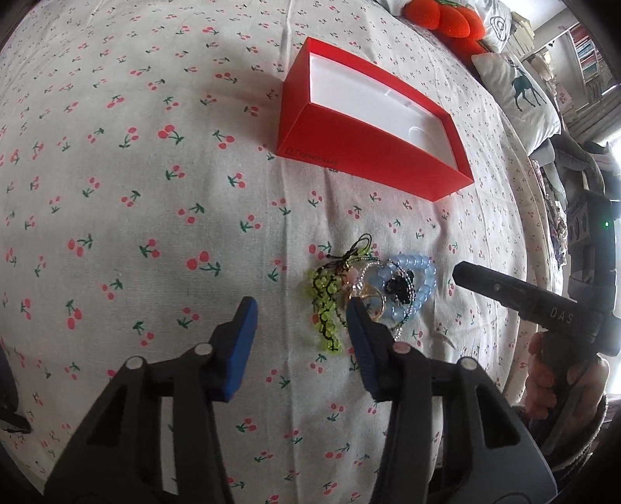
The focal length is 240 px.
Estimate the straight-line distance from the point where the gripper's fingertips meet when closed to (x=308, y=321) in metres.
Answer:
0.02

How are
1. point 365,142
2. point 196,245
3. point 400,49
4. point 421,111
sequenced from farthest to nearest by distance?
point 400,49
point 421,111
point 365,142
point 196,245

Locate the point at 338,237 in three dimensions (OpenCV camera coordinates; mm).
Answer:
(27, -4, 166)

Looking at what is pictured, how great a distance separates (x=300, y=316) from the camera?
0.459 feet

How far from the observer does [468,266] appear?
139 millimetres

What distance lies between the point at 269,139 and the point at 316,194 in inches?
2.08

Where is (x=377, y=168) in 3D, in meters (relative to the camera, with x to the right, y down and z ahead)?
(0.061, -0.059, 0.175)

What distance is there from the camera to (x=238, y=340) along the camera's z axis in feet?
0.27

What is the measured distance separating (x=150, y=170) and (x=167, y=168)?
1.1cm

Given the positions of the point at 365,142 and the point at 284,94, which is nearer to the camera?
the point at 365,142

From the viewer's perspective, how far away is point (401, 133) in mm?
178

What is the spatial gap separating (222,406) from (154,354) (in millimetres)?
47

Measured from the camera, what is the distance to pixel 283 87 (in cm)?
17.7

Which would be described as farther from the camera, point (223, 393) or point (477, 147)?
point (477, 147)

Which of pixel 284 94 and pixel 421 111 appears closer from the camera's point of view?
pixel 284 94

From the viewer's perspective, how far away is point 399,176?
0.602ft

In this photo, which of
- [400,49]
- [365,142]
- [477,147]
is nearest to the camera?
[365,142]

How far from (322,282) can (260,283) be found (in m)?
0.04

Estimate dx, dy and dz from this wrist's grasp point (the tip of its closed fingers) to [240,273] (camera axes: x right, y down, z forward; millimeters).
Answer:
(-33, -18, 1)

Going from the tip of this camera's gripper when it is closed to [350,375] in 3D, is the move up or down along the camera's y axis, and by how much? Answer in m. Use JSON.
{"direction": "down", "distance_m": 0.054}

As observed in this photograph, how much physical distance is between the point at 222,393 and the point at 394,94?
0.25m

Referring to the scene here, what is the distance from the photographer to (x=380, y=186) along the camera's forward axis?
196 mm

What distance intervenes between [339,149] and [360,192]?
44mm

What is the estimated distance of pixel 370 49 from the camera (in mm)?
246

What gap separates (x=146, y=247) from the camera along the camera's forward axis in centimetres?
11.2

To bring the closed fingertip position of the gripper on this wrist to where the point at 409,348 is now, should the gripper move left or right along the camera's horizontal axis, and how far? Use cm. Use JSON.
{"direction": "right", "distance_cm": 4.0}

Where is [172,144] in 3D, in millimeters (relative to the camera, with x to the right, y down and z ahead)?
(-80, -63, 126)
